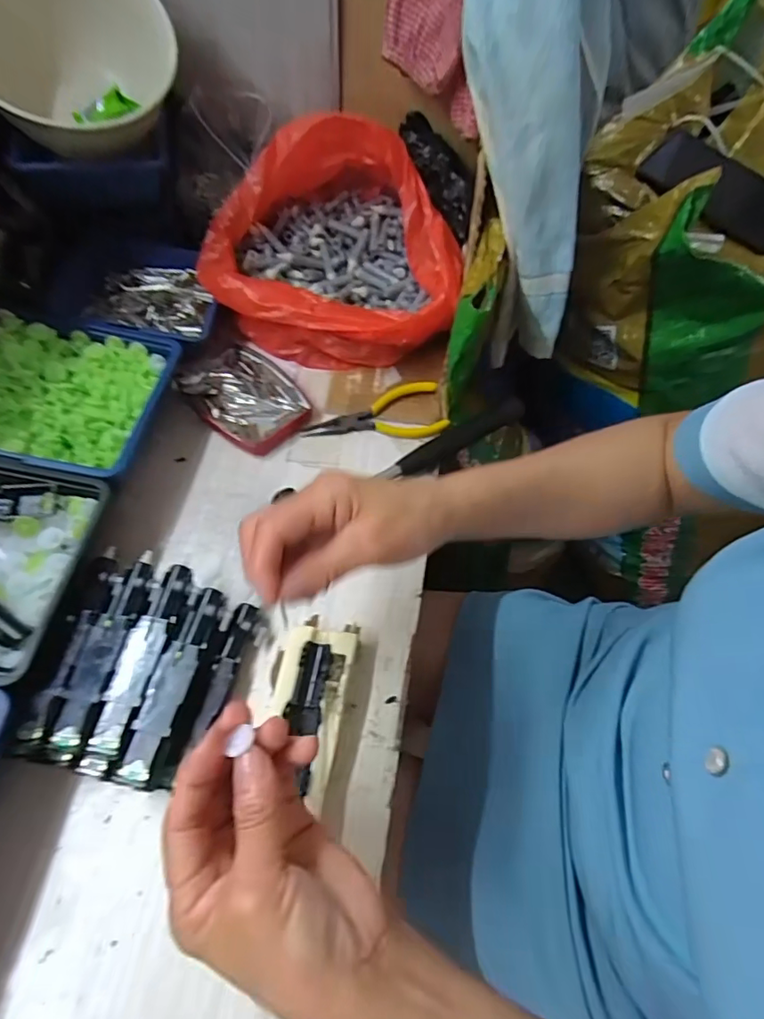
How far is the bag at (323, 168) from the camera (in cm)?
49.8
